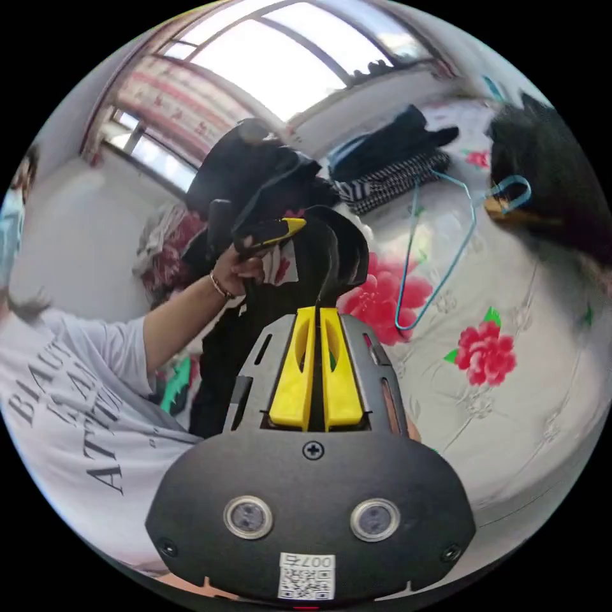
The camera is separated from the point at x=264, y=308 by 40.1 cm.
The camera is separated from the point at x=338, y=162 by 31.8 cm.
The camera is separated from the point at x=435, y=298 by 20.4 cm.
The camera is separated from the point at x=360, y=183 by 34.9 cm.
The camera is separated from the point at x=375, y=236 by 32.7 cm.
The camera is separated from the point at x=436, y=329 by 18.8 cm.
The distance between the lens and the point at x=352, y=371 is 7.5 cm.
